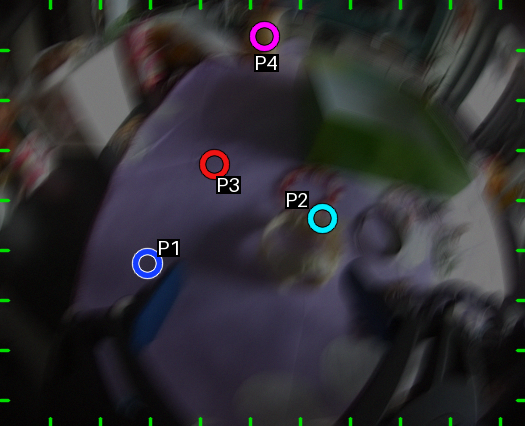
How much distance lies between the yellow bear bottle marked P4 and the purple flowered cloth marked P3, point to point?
28.9 centimeters
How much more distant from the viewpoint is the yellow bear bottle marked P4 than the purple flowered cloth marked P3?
7.5 centimeters
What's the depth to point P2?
16.5 centimeters
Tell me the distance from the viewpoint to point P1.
14.6 centimeters
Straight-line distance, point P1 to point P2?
15.4 centimeters
